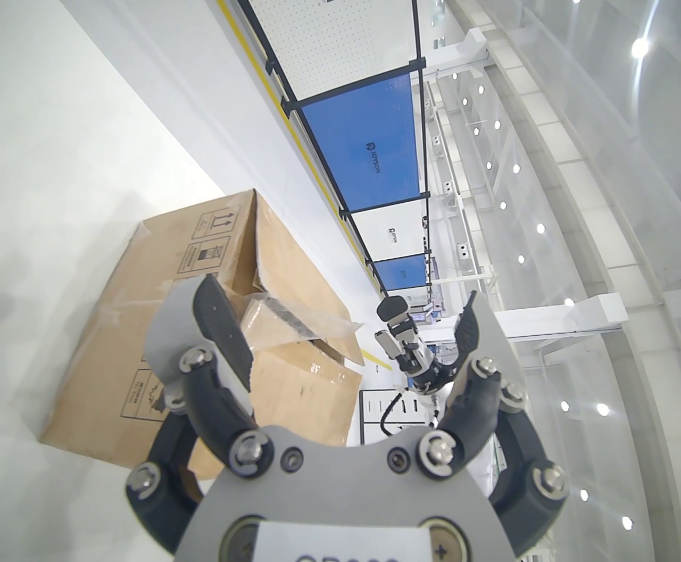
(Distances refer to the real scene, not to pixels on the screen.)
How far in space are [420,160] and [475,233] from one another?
474.9cm

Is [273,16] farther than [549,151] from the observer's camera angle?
No

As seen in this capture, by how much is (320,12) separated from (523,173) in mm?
5762

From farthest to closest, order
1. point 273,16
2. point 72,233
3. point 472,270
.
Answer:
1. point 472,270
2. point 273,16
3. point 72,233

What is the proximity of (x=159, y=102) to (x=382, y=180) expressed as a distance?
6.900ft

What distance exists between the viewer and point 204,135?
3.905 feet

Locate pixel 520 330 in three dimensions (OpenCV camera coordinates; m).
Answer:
(3.534, 0.991, 5.036)

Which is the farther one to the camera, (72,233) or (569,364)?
(569,364)

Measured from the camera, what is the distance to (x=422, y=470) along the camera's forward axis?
5.6cm

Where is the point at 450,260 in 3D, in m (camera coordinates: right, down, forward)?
(2.605, -0.515, 6.242)

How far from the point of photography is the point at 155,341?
79 millimetres

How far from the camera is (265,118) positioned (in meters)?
1.718

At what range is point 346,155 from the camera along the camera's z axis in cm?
240.8

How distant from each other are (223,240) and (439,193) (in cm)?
698.8

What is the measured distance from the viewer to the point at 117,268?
260 millimetres

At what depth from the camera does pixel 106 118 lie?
0.266m

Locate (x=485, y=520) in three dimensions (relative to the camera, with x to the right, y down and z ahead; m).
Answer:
(0.029, 0.050, 0.049)

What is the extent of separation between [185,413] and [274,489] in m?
0.041

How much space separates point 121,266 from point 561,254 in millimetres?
6719

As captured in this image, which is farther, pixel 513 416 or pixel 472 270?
pixel 472 270

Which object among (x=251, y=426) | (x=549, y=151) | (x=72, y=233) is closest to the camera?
(x=251, y=426)

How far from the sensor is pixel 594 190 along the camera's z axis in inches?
171.15

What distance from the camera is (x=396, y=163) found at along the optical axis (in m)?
2.513
